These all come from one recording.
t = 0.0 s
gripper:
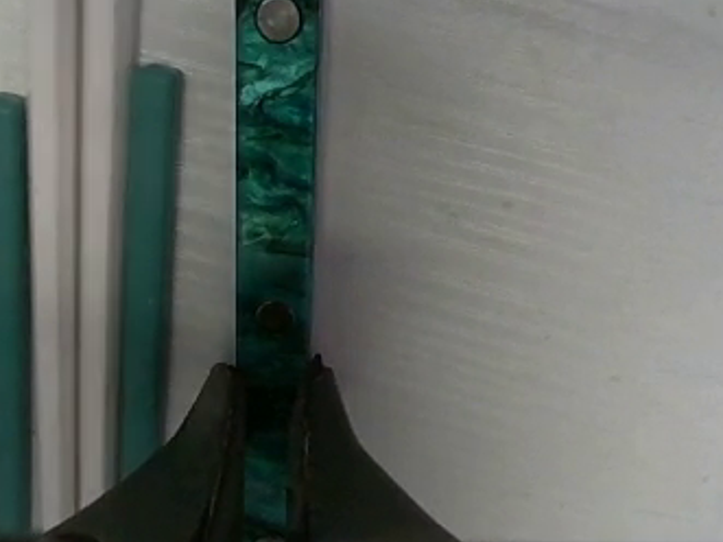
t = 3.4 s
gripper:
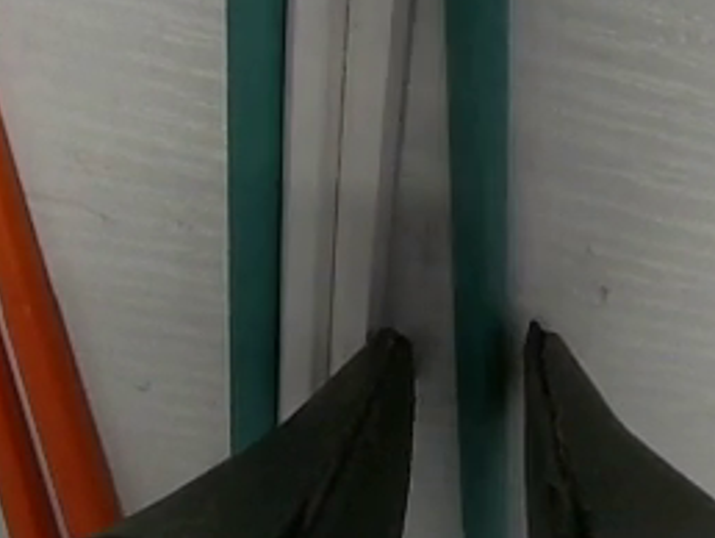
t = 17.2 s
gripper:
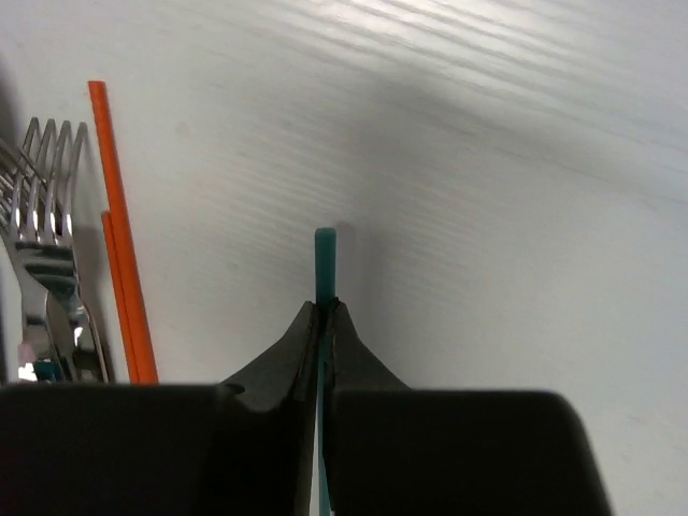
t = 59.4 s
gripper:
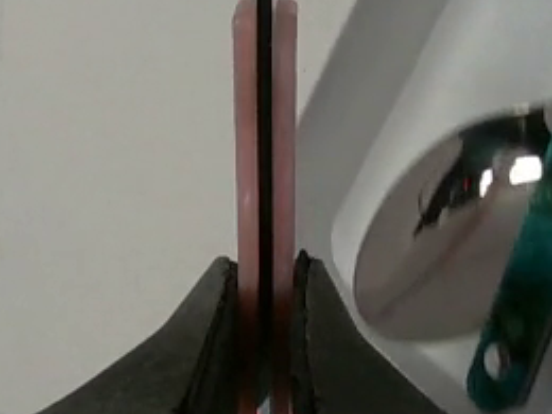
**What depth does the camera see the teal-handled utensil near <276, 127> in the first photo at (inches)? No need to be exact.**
5

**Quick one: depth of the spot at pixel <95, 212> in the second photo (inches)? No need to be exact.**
6

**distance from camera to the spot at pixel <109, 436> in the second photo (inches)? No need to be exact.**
6

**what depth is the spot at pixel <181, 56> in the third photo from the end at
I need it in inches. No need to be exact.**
5

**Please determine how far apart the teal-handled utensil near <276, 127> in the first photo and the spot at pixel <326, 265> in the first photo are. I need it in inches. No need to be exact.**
1

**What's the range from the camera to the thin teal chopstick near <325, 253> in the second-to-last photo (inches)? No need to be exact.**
6

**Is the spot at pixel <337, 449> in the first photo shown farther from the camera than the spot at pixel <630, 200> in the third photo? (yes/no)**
no

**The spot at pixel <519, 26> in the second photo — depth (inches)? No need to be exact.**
5

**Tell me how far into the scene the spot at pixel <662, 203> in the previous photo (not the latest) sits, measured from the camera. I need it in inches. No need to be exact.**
6

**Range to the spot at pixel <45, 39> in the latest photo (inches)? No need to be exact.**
12

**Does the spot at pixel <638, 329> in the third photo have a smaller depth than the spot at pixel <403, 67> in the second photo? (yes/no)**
no

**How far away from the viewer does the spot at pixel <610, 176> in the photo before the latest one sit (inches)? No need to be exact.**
6

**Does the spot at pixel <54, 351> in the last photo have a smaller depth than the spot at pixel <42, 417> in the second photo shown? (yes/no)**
no

